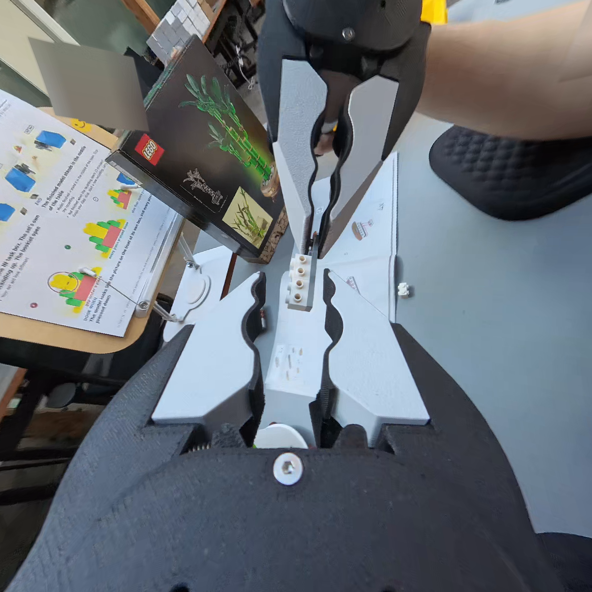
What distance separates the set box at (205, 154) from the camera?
34.6 cm.
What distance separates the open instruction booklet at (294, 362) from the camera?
35.1 cm.
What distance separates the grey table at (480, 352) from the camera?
24.2 cm.
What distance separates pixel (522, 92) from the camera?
21.5 cm.
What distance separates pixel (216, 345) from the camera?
8.5 cm.
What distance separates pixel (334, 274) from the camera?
12.5 cm.
